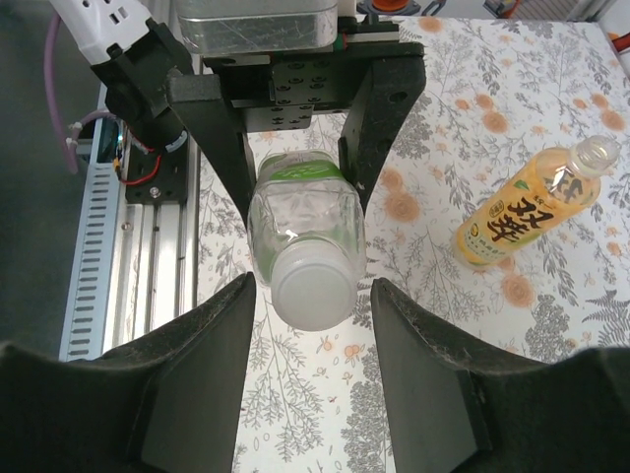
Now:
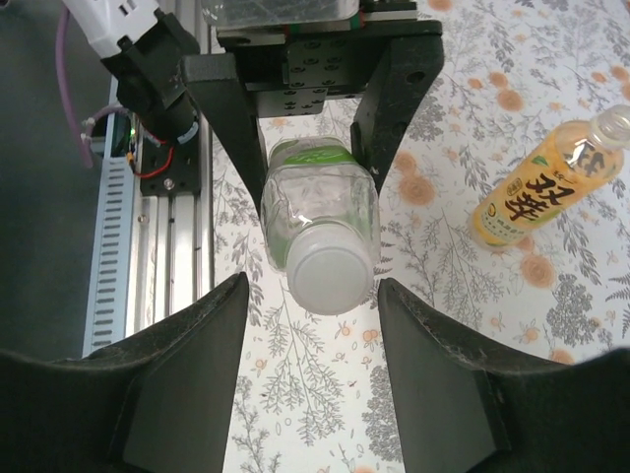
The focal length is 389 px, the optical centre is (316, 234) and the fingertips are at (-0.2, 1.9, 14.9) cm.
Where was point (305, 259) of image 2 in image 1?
[290, 274]
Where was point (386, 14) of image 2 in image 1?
[369, 35]
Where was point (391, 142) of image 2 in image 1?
[376, 158]
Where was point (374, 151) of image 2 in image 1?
[360, 167]
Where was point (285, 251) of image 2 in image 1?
[271, 265]
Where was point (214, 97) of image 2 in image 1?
[198, 116]
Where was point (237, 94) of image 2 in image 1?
[222, 113]
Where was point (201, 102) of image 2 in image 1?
[186, 121]
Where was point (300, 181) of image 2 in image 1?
[287, 196]
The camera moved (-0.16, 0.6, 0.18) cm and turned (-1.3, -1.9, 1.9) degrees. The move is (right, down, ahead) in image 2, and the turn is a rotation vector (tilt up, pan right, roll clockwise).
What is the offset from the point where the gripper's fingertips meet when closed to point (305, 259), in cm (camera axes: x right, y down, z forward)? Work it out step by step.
In image 1: (290, 274)
Lens distortion: small
Without the rotation = (290, 274) rotated by (1.3, 1.9, -1.9) degrees = (304, 266)
Shift in y = 266 - 259 = 7 px, too small to triangulate
Estimated depth: about 13.6 cm
Right of the camera = (x - centre x) * depth / focal length = (305 - 316) * 13.6 / 389 = -0.4 cm
Down from the camera = (y - centre y) * depth / focal length = (259 - 234) * 13.6 / 389 = 0.9 cm
Offset = (right, down, depth) - fingertips = (-0.4, 0.9, 13.6) - (-0.2, 1.9, 14.9) = (-0.2, -1.0, -1.3) cm
Between the fingers? maybe
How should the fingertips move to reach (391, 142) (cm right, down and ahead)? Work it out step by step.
In image 1: (376, 158)
Lens distortion: too large to triangulate
Estimated depth: about 18.9 cm
Right of the camera = (x - centre x) * depth / focal length = (391 - 316) * 18.9 / 389 = 3.6 cm
Down from the camera = (y - centre y) * depth / focal length = (142 - 234) * 18.9 / 389 = -4.5 cm
Offset = (right, down, depth) - fingertips = (3.6, -4.5, 18.9) - (-0.2, 1.9, 14.9) = (3.8, -6.4, 4.0) cm
Between the fingers? no
